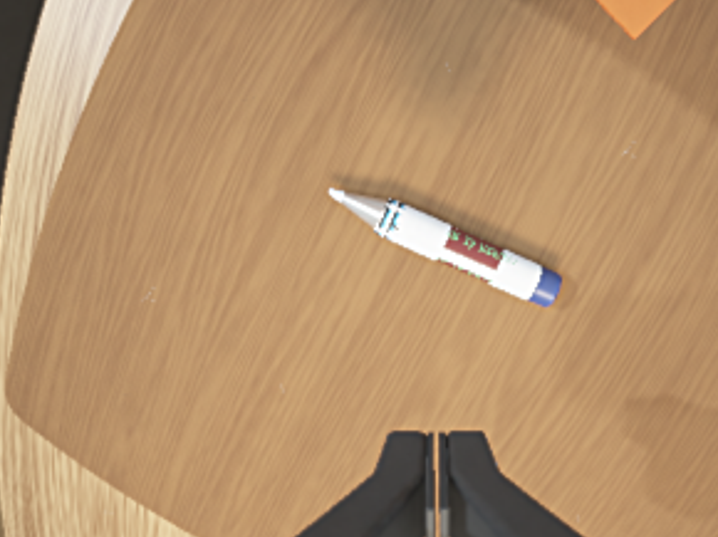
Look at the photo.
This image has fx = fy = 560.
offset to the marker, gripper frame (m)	0.01 right, 0.03 up and 0.11 forward
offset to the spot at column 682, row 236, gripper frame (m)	0.12 right, 0.03 up and 0.13 forward
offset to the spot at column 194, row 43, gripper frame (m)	0.12 left, 0.13 up and 0.13 forward
